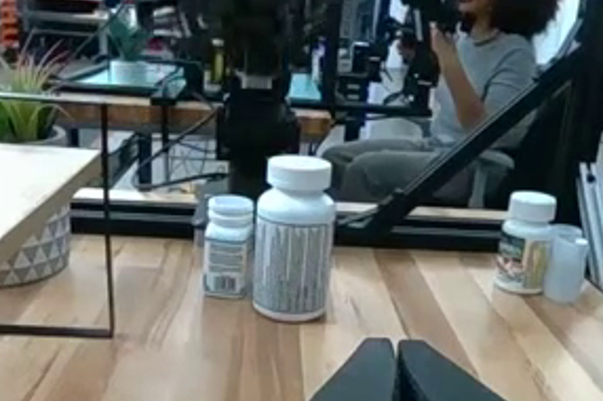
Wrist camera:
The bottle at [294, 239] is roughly 6.4 cm across.
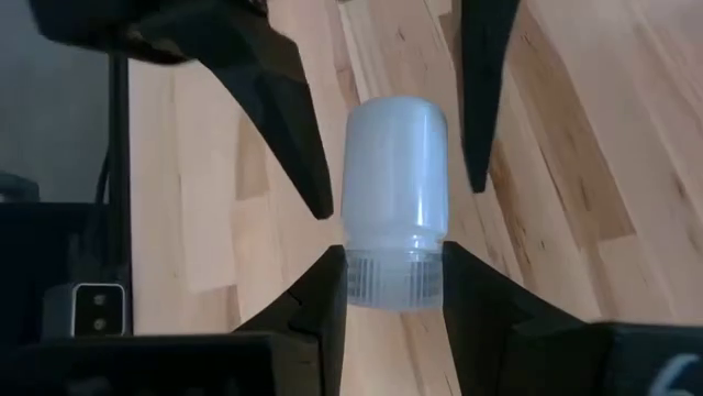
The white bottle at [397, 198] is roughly 3.2 cm across.
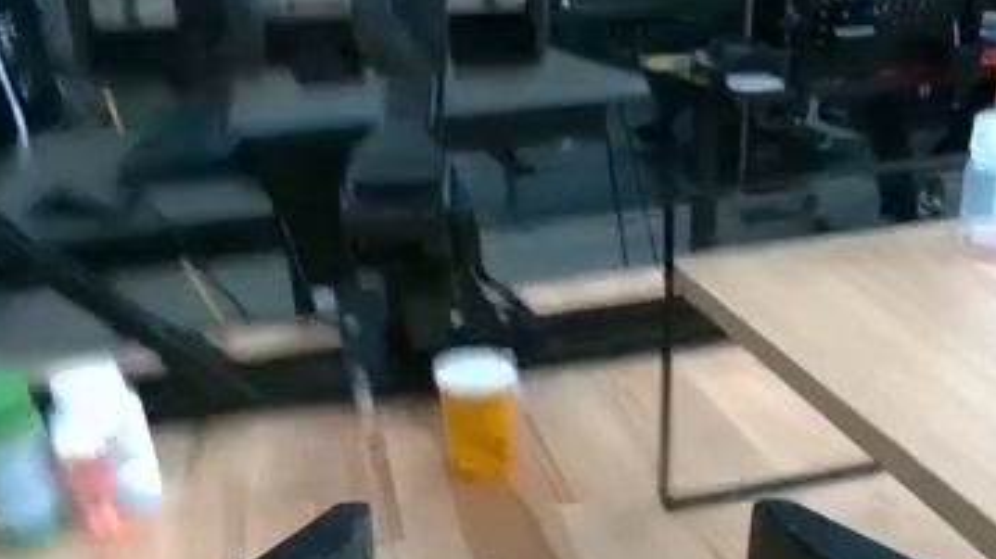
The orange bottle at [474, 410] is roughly 4.4 cm across.
